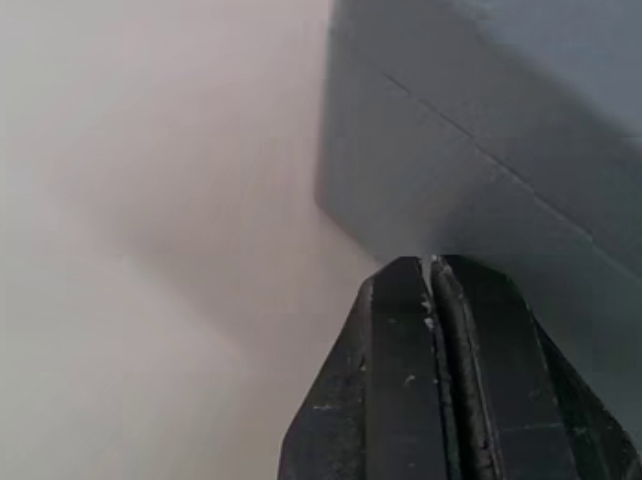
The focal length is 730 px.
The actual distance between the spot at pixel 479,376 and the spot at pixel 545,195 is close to 21 mm.
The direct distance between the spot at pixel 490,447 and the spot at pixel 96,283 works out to 69 mm.
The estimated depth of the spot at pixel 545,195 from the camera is 75 mm.
